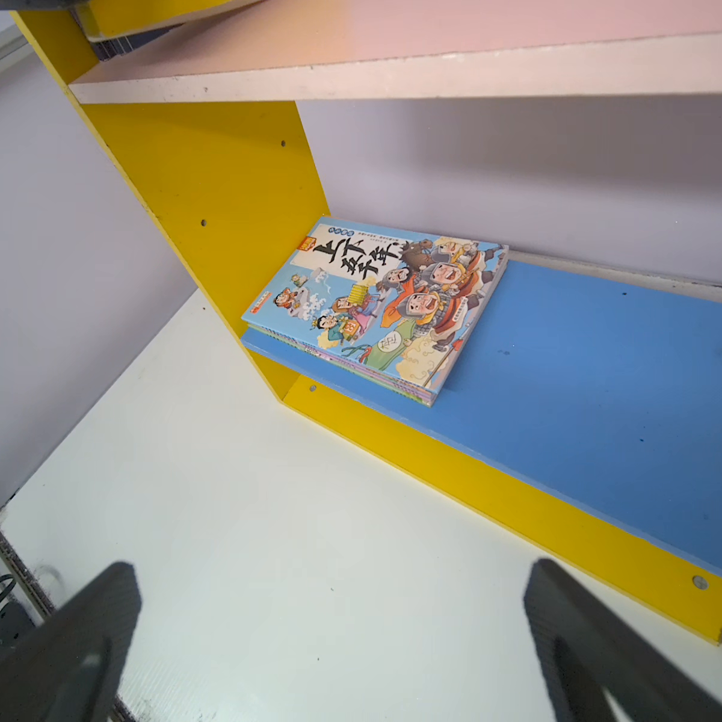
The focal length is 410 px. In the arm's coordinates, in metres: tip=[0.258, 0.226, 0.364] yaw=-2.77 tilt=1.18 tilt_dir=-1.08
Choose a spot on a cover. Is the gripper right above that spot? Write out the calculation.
Cover: at (376, 296)
Where the gripper would land: (436, 687)
Gap right in the picture ≈ 0.000 m
Gap up in the picture ≈ 0.289 m
Picture right, in the arm's axes = (cos(yaw), sin(yaw)) = (cos(-2.77), sin(-2.77)) = (-0.932, -0.363)
Picture up, in the arm's axes = (-sin(yaw), cos(yaw)) = (0.363, -0.932)
Move = gap right · picture right + gap up · picture up = 0.000 · (-0.932, -0.363) + 0.289 · (0.363, -0.932) = (0.105, -0.269) m
New position = tip + move = (0.258, 0.226) + (0.105, -0.269) = (0.363, -0.043) m
Distance to move = √(0.105² + (-0.269)²) = 0.289 m
Lined up (within 0.02 m)? 0.289 ≥ 0.02, so no
